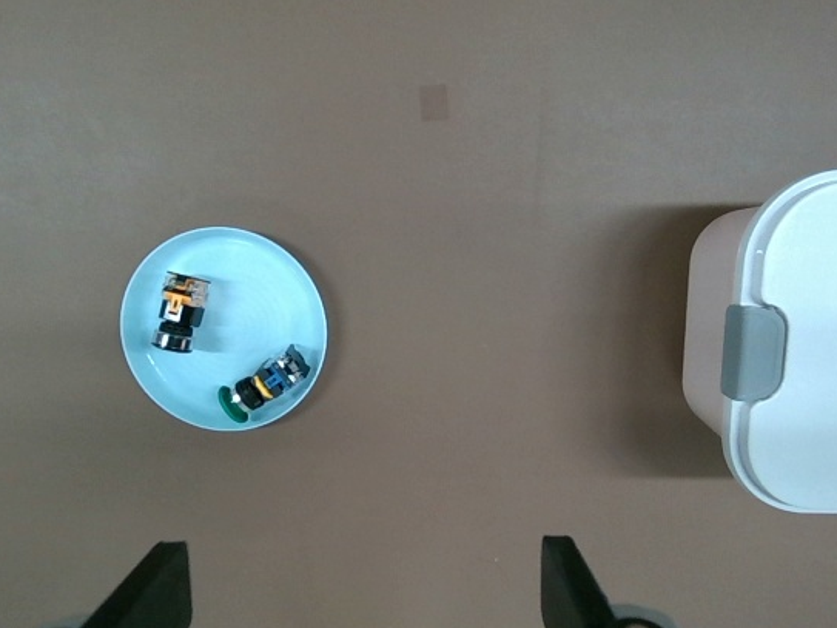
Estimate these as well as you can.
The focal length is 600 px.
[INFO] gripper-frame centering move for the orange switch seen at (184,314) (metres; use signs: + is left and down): (0.182, -0.042)
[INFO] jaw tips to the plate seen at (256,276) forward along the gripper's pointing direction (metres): 0.384
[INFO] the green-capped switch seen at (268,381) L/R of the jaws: left
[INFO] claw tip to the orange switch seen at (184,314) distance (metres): 0.399
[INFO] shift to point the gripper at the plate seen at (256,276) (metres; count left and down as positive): (0.127, -0.073)
